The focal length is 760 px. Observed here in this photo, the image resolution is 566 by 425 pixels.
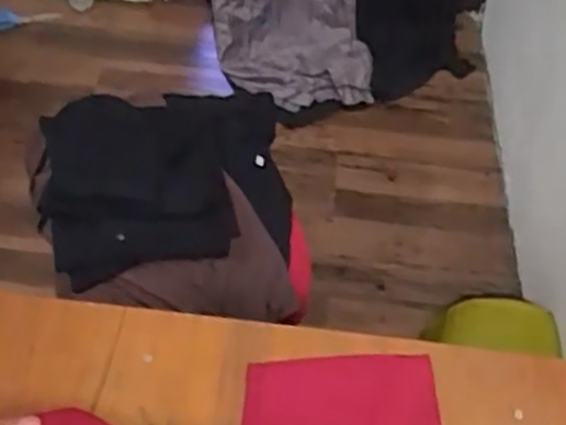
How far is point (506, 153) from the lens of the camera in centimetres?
190.0

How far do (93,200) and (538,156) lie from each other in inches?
47.53

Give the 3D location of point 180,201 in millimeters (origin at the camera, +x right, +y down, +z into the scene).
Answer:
(-141, -15, 1034)

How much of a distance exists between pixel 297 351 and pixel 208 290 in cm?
30.6

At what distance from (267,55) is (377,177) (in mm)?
426

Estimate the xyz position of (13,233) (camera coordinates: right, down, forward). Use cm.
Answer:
(-61.0, 4.8, 165.9)

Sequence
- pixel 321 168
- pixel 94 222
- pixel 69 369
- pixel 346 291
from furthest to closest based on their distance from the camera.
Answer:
pixel 321 168, pixel 346 291, pixel 94 222, pixel 69 369

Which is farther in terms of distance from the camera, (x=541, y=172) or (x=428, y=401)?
(x=541, y=172)

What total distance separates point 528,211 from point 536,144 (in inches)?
6.30

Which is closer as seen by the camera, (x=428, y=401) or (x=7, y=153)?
(x=428, y=401)

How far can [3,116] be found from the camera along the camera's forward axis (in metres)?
1.777

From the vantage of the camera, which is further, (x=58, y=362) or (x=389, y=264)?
(x=389, y=264)

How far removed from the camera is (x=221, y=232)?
100.4 cm

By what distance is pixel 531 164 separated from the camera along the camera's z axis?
1869mm

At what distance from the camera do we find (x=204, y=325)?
0.740 metres

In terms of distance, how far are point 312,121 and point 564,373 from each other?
1251 millimetres

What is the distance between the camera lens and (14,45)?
196.6cm

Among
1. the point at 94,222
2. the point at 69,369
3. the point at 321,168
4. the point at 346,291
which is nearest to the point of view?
the point at 69,369

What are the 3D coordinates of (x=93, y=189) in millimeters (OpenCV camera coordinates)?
(-260, -32, 1019)

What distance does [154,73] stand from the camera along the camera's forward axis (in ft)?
6.603

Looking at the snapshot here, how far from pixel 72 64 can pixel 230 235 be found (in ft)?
3.827

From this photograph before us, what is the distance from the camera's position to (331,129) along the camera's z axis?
1925 millimetres

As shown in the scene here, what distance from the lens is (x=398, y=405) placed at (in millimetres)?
704
